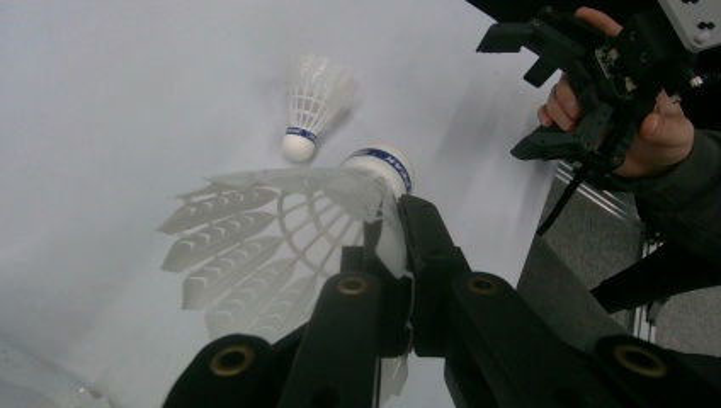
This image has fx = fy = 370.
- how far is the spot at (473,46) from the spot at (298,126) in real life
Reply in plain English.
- About 25.8 cm apart.
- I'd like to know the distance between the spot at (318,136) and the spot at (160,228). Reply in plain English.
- I get 14.7 cm.
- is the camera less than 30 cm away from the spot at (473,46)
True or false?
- false
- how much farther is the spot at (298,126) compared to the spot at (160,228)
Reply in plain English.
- I'd say 4.2 cm.
